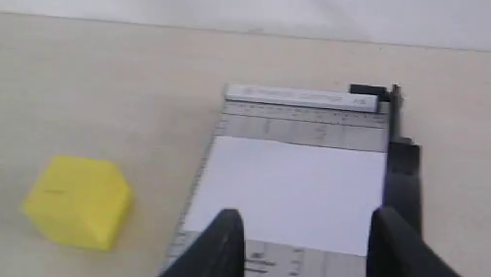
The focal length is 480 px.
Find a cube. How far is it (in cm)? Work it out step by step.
Location: (77, 200)
Opposite edges: (59, 243), (99, 159)
Size in the image = sqrt((99 - 59)^2 + (243 - 159)^2) = 93 px
True size ≈ 8.8 cm
Depth = focal length * true size / size in the image = 480 * 8.8 / 93 = 45.4 cm
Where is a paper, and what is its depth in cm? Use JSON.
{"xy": [287, 193], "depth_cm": 43.7}
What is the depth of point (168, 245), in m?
0.454
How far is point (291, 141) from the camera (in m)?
0.477
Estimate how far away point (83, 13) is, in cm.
70.4
